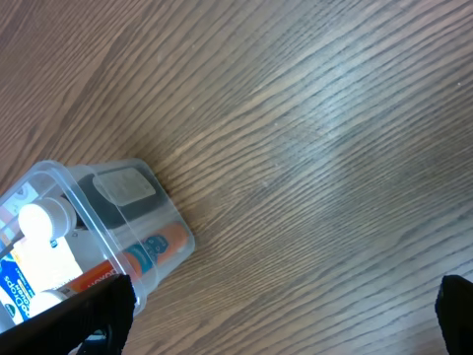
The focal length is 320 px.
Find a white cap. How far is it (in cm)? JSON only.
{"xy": [48, 215], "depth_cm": 21.4}
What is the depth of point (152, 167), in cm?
31.8
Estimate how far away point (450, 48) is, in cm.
22.1
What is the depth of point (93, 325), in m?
0.077
